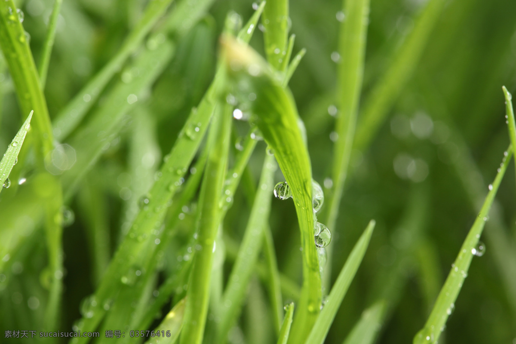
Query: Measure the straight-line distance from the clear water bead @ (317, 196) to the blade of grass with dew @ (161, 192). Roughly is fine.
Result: Approximately 16 millimeters.
